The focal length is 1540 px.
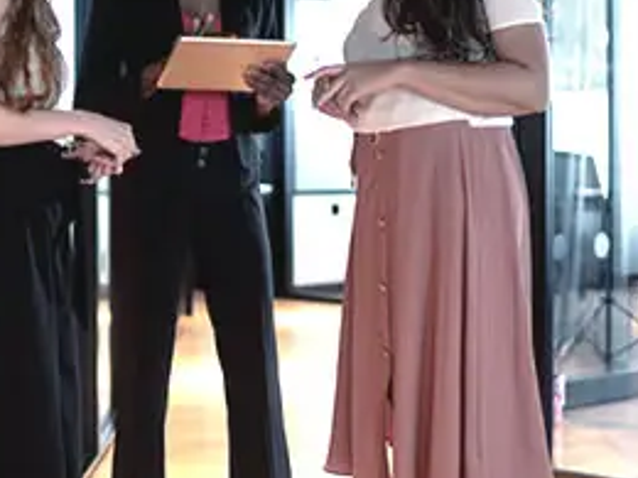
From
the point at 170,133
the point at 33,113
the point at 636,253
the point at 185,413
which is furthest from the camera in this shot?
the point at 185,413

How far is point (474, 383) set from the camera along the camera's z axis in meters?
2.72

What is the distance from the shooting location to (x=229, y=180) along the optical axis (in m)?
3.09

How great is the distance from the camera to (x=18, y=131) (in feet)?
8.29

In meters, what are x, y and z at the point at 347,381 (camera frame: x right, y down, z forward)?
(0.05, 0.27, 2.91)

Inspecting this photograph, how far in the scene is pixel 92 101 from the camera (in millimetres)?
3167

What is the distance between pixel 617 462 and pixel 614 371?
1.05 ft

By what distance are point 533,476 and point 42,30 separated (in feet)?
3.82

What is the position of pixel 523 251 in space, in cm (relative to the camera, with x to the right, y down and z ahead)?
(36, 2, 279)

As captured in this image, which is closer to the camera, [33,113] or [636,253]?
[33,113]

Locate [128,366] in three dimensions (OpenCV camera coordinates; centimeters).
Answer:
(-38, 26, 310)

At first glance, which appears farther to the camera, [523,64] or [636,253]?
[636,253]

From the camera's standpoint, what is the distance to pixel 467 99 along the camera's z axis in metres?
2.67

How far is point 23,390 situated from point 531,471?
908 mm

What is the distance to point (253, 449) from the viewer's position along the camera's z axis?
10.2ft

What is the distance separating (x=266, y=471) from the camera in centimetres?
312

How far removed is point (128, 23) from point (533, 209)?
1412 millimetres

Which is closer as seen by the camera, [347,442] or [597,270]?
[347,442]

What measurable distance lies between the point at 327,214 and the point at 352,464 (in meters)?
9.47

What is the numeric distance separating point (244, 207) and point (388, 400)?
54 cm

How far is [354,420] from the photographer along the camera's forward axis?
2863mm

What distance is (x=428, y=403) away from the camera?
9.03 feet

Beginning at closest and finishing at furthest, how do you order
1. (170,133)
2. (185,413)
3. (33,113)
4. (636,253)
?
(33,113), (170,133), (636,253), (185,413)
